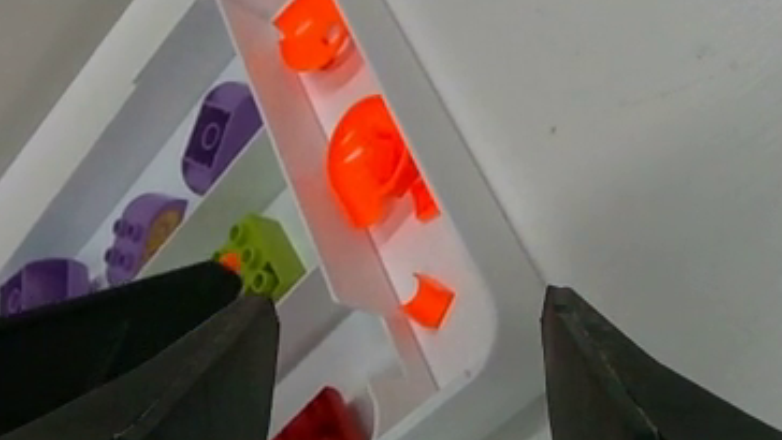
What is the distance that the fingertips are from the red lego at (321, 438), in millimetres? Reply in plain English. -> Distance from the fingertips to the red lego at (321, 438): 183 millimetres.
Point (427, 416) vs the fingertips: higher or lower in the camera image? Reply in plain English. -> Point (427, 416) is lower in the camera image.
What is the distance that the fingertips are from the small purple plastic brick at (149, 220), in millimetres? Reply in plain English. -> Distance from the fingertips to the small purple plastic brick at (149, 220): 329 millimetres.
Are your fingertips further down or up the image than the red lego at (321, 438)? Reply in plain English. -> In the image, the fingertips appear further up.
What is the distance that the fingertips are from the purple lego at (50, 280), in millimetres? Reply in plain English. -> Distance from the fingertips to the purple lego at (50, 280): 389 millimetres.
